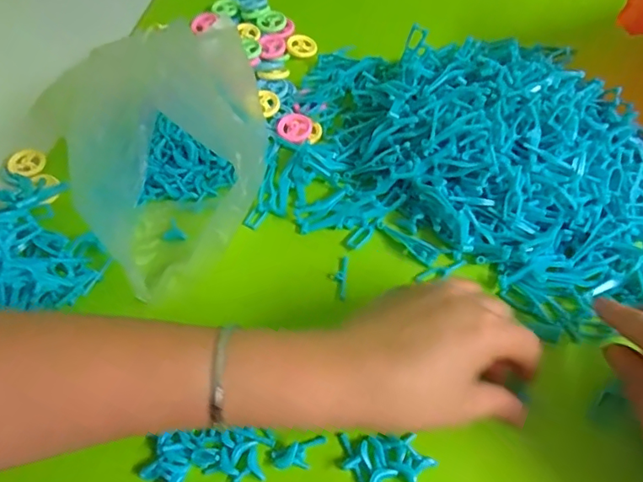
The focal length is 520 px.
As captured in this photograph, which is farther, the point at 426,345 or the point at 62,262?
the point at 62,262

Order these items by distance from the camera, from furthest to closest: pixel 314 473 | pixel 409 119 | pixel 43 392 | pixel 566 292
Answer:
pixel 409 119 > pixel 566 292 > pixel 314 473 > pixel 43 392

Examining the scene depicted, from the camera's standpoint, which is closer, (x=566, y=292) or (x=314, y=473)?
(x=314, y=473)

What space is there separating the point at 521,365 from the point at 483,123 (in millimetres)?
175

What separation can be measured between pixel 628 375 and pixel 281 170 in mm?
275

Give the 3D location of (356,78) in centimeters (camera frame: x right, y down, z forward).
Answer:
(3.0, -14.1, 45.5)

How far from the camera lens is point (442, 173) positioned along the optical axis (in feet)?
1.260

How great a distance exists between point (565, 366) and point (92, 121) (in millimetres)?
357

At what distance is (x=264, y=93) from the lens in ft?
1.465

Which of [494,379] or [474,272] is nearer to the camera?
[494,379]

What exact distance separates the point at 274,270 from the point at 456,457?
172 mm

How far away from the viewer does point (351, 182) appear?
0.415 meters

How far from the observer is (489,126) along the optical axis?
377 millimetres

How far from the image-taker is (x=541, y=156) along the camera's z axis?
0.373 metres

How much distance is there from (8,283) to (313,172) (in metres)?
0.223

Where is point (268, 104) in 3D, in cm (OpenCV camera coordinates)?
(-4.5, -11.7, 44.8)

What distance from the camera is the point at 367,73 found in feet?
1.475

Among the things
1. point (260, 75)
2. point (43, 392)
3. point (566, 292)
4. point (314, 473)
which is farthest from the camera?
point (260, 75)

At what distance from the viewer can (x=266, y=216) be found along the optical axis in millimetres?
405

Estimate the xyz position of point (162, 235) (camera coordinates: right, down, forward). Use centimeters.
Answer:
(-12.0, -0.4, 39.3)

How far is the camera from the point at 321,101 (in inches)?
17.97

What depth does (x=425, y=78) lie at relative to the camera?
42.2cm

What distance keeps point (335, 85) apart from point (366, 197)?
0.119 m
